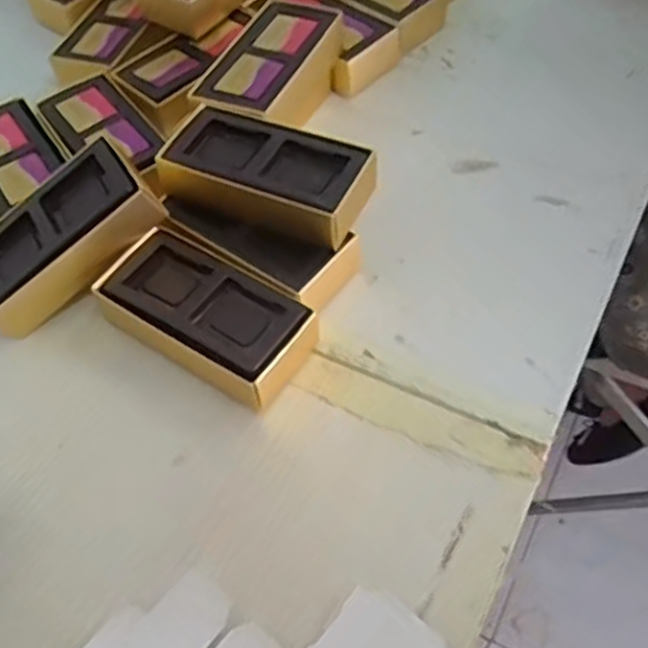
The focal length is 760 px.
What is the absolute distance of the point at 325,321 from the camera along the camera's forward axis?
1.404 feet

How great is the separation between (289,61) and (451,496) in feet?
0.929

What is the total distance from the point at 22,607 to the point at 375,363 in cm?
20.7

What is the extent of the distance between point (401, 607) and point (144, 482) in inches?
5.37

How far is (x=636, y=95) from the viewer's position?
52.7 centimetres

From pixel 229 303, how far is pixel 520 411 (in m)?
0.160

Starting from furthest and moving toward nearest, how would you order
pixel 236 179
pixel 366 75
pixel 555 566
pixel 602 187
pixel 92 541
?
pixel 555 566 → pixel 366 75 → pixel 602 187 → pixel 236 179 → pixel 92 541

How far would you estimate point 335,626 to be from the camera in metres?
0.337

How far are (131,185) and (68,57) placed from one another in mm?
194

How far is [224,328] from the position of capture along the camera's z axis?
39.4cm

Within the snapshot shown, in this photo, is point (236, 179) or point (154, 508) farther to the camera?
point (236, 179)

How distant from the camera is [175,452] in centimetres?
38.9

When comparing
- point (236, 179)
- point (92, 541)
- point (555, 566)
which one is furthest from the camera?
point (555, 566)

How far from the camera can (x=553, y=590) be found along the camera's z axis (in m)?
1.034

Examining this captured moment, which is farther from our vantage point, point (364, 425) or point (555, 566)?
point (555, 566)

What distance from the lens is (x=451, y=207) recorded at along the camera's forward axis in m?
0.477

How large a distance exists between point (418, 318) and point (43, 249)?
0.705 ft

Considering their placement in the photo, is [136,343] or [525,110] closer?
[136,343]

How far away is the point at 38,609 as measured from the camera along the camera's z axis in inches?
13.61

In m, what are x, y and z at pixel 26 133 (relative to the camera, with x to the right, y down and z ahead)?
(-0.198, -0.126, 0.497)

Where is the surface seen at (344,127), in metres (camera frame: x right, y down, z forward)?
(0.014, -0.138, 0.530)

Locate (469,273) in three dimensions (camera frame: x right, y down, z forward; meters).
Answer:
(0.085, -0.030, 0.449)

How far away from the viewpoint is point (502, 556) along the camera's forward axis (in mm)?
352
